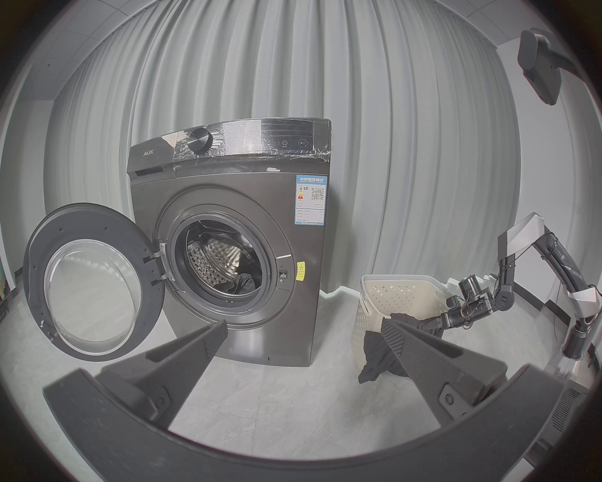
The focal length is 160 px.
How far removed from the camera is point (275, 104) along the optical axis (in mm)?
699

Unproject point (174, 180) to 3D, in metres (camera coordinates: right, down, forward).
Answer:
(-0.326, -0.153, 0.339)

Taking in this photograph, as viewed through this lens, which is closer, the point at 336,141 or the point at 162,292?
the point at 162,292

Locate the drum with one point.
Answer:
[219, 260]

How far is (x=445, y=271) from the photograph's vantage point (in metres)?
1.066

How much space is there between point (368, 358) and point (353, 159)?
3.062ft

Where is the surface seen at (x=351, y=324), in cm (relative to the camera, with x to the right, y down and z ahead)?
(28.0, 46.6, 81.7)

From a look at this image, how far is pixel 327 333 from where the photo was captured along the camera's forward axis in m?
0.761

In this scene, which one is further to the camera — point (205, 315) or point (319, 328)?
point (319, 328)

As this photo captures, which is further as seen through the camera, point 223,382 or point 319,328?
point 319,328

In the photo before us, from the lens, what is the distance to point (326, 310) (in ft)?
3.028

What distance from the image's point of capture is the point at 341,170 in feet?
2.684

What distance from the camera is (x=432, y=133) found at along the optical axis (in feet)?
2.392

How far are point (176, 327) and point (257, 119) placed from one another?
31.12 inches

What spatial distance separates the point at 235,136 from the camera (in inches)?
12.08

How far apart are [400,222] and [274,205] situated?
0.881m

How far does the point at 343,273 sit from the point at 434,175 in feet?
2.954

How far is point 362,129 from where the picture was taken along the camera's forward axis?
0.802 m
